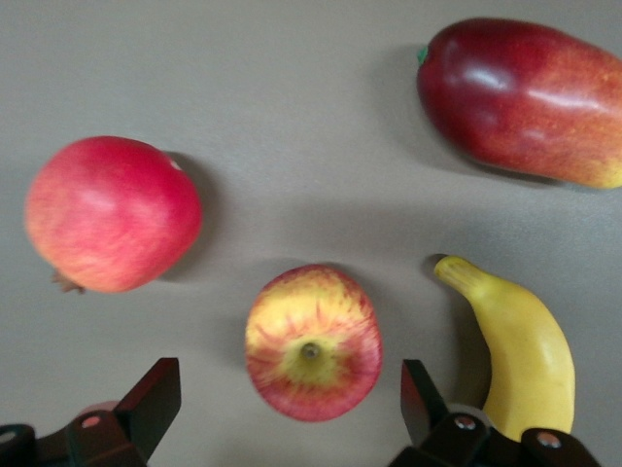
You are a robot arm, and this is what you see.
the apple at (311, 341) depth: 17.2 cm
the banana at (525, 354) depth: 19.8 cm
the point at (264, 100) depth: 22.3 cm
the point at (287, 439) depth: 24.3 cm
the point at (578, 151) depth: 17.4 cm
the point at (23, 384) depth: 24.6 cm
